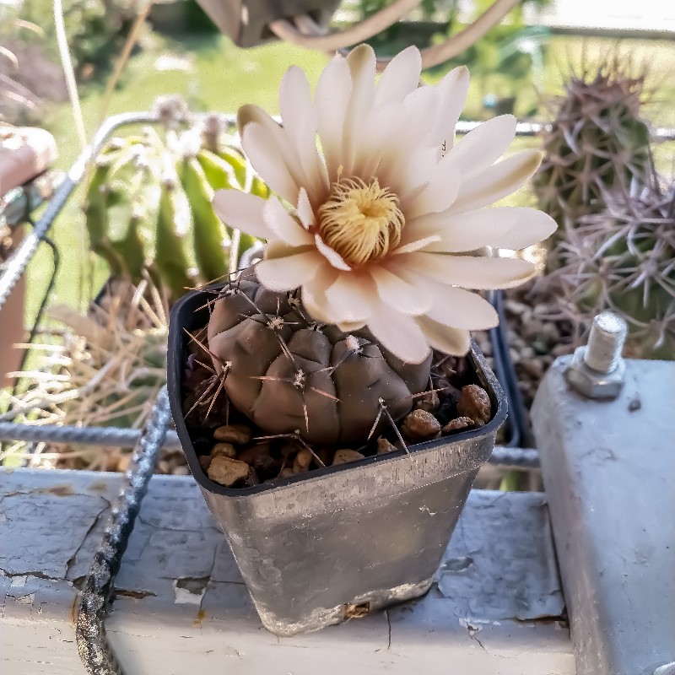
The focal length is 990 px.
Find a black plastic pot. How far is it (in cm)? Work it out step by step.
Pixel: (340, 514)
Endpoints: (201, 486), (449, 534)
Size in the image = sqrt((449 - 201)^2 + (534 - 486)^2) = 253 px
True size: about 5.3 cm
Distance = focal length * true size / size in the image = 990 * 5.3 / 253 = 20.7 cm
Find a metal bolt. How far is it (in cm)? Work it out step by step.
Pixel: (601, 359)
Endpoints: (588, 397), (613, 314)
Size in the image = sqrt((613 - 588)^2 + (397 - 314)^2) = 87 px
True size: about 2.3 cm
Distance = focal length * true size / size in the image = 990 * 2.3 / 87 = 26.2 cm
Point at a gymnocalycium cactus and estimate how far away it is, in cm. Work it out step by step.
Pixel: (364, 245)
Endpoints: (277, 434), (456, 69)
Size in the image = sqrt((456 - 277)^2 + (434 - 69)^2) = 407 px
True size: about 7.4 cm
Distance = focal length * true size / size in the image = 990 * 7.4 / 407 = 18.0 cm
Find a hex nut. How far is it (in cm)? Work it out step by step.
Pixel: (594, 378)
Endpoints: (567, 368), (621, 387)
Size in the image = sqrt((621 - 567)^2 + (387 - 368)^2) = 57 px
True size: about 1.5 cm
Distance = focal length * true size / size in the image = 990 * 1.5 / 57 = 26.1 cm
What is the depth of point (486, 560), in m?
0.254
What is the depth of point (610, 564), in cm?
23.0
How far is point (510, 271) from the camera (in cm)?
18.0
